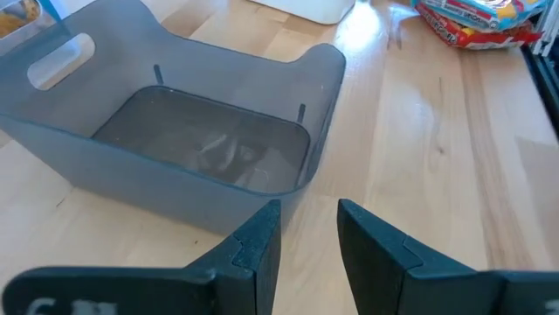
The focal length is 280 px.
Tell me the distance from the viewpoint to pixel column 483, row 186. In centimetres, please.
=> 24.4 centimeters
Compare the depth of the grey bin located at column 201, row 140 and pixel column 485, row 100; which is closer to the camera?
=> The grey bin located at column 201, row 140
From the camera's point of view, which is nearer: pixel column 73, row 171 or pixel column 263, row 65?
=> Pixel column 73, row 171
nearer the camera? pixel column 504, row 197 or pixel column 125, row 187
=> Pixel column 125, row 187
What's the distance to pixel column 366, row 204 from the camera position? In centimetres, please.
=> 22.3 centimeters
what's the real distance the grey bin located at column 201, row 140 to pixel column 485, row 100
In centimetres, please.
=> 31.6 centimeters
